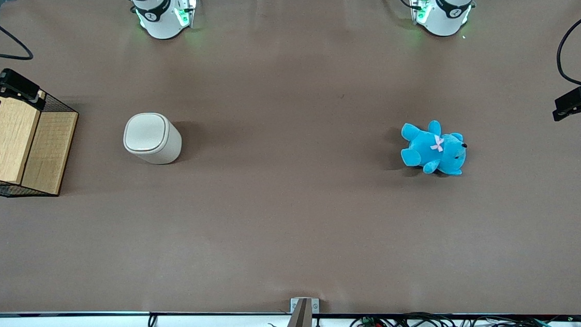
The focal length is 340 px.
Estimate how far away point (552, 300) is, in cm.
94.9
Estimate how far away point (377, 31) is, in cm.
129.3
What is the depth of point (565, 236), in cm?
101.4
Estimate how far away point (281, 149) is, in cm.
112.9
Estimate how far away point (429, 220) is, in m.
1.036
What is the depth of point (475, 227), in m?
1.029
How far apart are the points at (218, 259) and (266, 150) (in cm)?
36.7
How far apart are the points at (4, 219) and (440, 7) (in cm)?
158.4
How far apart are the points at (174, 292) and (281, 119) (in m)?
0.616
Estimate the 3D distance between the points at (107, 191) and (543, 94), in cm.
150.0
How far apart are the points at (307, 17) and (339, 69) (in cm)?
24.7
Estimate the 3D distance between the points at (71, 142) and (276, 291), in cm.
84.4
